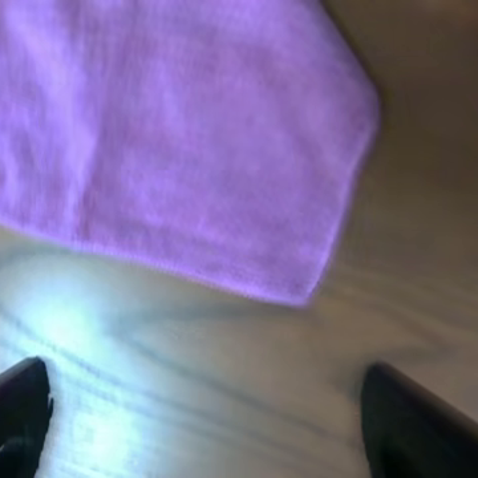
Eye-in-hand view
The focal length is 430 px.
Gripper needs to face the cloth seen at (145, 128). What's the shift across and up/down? 3.3 centimeters to the left, then 2.6 centimeters up.
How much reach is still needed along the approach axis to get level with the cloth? 17.5 centimeters.
